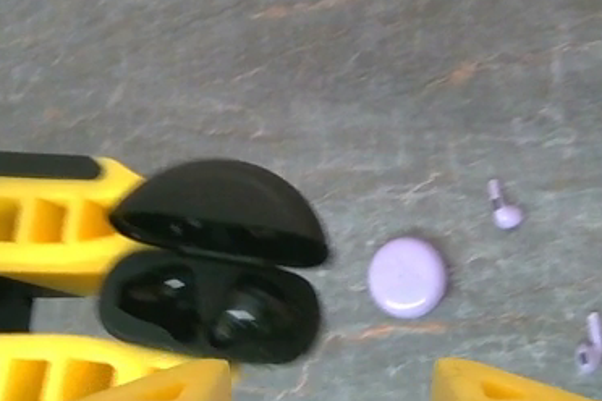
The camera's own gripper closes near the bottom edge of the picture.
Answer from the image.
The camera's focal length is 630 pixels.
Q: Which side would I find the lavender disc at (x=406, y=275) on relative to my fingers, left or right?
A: right
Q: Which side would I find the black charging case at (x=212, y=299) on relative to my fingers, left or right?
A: left
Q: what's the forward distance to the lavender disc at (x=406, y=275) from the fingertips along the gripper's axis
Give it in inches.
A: 9.7
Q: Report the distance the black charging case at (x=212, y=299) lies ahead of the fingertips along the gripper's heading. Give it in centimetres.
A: 3.6
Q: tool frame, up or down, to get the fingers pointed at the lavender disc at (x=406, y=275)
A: down
